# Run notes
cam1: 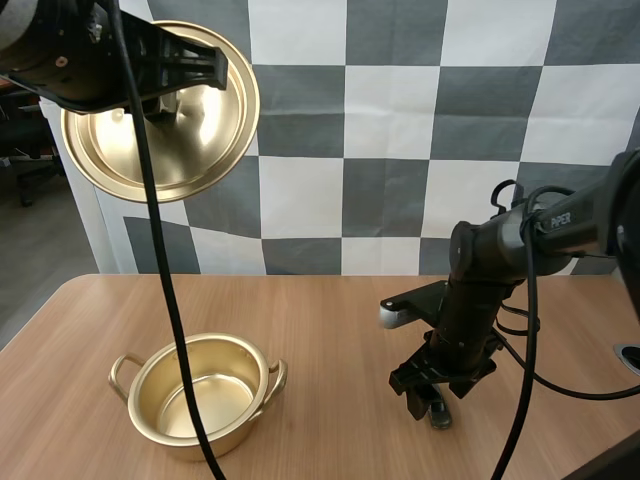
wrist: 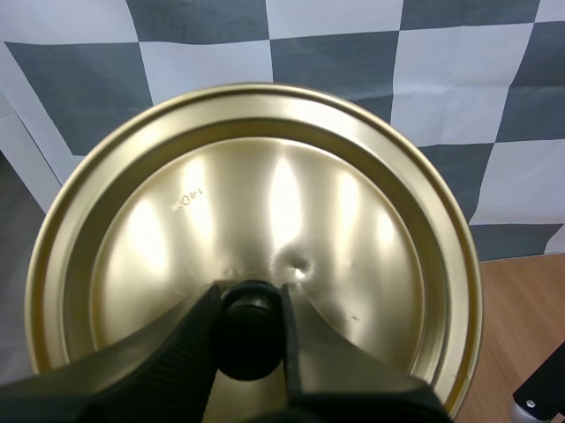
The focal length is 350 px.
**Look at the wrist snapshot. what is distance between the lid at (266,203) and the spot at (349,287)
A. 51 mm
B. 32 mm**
A

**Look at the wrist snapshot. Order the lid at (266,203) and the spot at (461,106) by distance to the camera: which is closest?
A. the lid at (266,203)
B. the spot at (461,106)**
A

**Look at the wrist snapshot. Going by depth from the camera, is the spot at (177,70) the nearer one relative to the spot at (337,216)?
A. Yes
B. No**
B

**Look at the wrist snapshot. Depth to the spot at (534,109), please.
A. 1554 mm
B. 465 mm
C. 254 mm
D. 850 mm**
B

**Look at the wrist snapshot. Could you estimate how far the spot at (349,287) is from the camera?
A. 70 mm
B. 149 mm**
B

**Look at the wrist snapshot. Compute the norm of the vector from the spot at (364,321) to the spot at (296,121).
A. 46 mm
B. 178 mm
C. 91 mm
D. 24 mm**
C

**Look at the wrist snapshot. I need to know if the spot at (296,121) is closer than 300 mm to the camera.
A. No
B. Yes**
B

